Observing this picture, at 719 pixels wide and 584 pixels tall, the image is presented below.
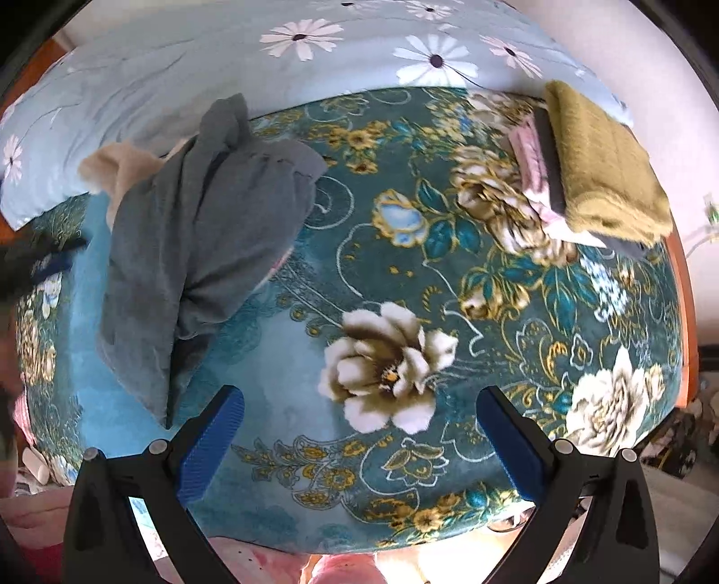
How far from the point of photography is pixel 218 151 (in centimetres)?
25.3

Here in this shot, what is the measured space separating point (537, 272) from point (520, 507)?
1.184ft

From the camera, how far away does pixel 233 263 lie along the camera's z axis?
0.29m

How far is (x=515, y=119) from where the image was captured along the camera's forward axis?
37.3 centimetres

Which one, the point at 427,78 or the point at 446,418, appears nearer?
the point at 446,418

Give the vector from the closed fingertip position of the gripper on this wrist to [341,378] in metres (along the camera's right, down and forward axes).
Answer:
(-0.022, 0.046, 0.194)

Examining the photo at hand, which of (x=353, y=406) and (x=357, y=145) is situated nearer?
(x=353, y=406)

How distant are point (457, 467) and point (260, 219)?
39.3 centimetres

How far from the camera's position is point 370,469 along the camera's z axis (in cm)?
30.6

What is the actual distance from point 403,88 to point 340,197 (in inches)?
11.00

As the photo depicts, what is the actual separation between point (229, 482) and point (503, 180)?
0.61 m

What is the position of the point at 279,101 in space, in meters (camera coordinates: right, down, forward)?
(-0.140, -0.367, 0.374)

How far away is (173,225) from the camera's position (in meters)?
0.23

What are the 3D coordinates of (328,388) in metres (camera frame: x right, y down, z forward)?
(-0.036, 0.096, 0.321)

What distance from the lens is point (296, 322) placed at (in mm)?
334

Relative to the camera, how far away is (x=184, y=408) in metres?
0.32

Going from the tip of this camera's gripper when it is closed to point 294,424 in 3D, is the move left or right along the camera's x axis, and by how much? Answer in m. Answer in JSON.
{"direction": "left", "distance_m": 0.081}

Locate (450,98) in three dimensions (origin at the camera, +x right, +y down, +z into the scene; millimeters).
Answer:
(170, -390, 382)

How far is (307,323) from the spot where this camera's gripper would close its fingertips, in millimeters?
214

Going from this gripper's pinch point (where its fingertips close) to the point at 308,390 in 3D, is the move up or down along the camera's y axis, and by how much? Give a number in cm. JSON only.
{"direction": "down", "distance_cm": 6.2}

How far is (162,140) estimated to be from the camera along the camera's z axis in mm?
357

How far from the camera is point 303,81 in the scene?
0.36m

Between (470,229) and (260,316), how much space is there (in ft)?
0.98

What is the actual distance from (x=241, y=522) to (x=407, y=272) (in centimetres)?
43.3

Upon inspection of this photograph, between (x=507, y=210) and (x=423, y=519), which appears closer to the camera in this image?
(x=423, y=519)
